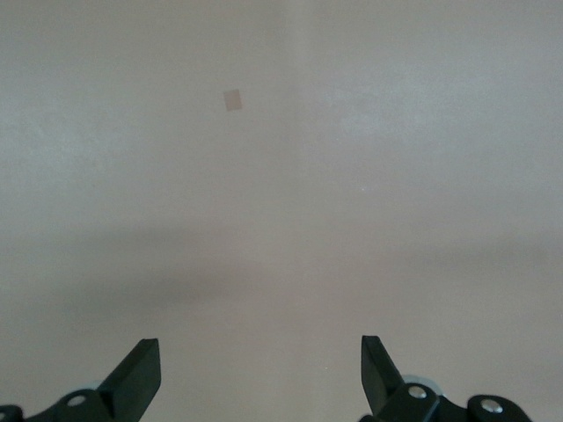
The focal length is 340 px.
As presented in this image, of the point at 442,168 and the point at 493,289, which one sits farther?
the point at 493,289

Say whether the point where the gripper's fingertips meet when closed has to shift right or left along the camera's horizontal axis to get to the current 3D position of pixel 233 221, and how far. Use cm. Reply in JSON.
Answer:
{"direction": "left", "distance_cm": 7.0}

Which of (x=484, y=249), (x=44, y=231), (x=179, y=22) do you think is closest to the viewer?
(x=179, y=22)

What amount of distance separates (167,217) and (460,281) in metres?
0.494

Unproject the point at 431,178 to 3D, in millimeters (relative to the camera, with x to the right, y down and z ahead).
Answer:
(235, -59, 542)

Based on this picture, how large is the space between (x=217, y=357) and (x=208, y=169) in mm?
316

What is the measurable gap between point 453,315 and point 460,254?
0.108 metres

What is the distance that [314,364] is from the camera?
58.6 centimetres

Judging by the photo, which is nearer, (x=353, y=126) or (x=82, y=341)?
(x=353, y=126)

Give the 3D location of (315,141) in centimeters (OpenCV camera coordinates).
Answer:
(4.8, -11.3, 52.4)

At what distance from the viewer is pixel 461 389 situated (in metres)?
0.607

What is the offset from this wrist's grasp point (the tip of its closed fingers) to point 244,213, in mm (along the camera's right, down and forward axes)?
(-51, -65, 373)

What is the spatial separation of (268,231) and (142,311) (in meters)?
0.247

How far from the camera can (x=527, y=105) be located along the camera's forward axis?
53.0 centimetres

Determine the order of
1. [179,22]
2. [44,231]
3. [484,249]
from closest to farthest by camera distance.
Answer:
[179,22] < [44,231] < [484,249]

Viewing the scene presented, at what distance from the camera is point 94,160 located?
1.683ft

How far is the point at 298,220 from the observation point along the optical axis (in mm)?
544

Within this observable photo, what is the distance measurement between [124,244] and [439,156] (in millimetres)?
517

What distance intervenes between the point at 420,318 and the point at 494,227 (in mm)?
196

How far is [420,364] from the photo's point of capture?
1.952ft

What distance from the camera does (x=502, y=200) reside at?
1.815 ft

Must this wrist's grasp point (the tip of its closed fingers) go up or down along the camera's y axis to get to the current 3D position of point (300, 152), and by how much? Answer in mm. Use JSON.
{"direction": "up", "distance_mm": 158}

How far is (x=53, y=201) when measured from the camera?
0.520 metres

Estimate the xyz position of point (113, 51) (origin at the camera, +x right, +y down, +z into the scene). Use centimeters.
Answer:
(-24.8, -23.7, 49.0)

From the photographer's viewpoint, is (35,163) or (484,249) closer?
(35,163)

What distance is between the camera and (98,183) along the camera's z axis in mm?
519

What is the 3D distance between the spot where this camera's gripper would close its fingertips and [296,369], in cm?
47.0
